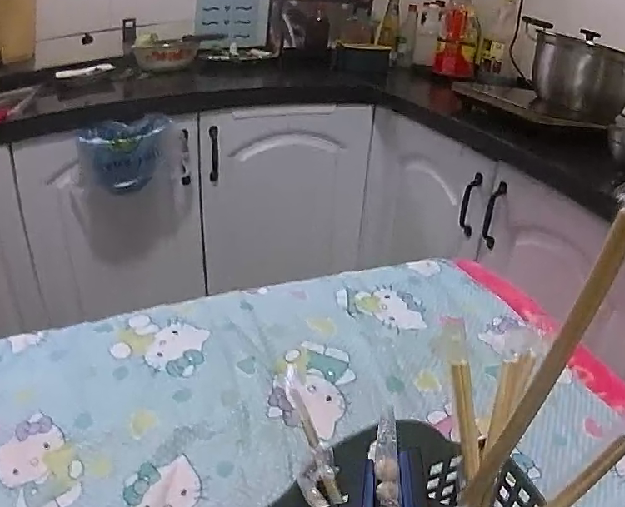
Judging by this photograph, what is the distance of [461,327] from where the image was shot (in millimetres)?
593

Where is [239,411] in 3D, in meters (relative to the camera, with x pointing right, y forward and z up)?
(-0.071, 0.463, -0.146)

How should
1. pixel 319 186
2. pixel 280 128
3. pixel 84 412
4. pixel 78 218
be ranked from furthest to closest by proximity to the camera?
pixel 319 186 → pixel 280 128 → pixel 78 218 → pixel 84 412

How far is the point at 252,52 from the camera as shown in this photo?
4.728 feet

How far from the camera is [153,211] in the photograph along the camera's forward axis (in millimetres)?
1105

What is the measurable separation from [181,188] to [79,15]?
0.743 m

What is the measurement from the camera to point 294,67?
4.368 feet

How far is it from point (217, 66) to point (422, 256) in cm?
77.1

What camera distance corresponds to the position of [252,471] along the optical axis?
401 millimetres

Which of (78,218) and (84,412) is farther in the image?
(78,218)

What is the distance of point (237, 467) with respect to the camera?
0.403m

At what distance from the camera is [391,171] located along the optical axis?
3.841 ft

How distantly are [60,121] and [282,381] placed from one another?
0.770m

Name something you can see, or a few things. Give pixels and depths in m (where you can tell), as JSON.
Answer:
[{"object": "clear-wrapped utensil", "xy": [308, 432]}, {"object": "long chopstick", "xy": [564, 337]}, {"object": "Hello Kitty cloth", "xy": [71, 403], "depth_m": 0.460}, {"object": "steel pot", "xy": [583, 70], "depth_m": 0.869}]

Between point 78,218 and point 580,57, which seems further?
point 78,218

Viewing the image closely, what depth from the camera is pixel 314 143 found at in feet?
3.852

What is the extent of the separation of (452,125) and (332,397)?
24.23 inches

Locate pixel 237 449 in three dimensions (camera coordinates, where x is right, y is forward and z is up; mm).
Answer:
(-69, 421, -167)
